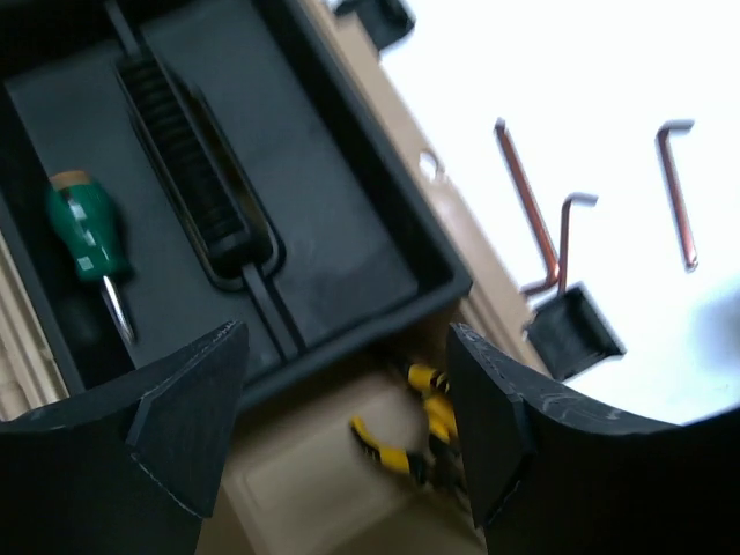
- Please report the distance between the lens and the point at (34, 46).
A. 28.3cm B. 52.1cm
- A
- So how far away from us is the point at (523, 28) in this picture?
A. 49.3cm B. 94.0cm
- A
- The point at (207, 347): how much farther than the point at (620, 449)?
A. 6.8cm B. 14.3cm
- A
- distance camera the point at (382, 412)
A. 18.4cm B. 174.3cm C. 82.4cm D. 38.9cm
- D
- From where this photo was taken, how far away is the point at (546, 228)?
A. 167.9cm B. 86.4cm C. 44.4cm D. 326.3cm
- C
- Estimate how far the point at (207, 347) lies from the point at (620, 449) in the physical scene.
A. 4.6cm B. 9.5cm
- B
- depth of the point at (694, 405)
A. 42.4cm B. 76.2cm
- A
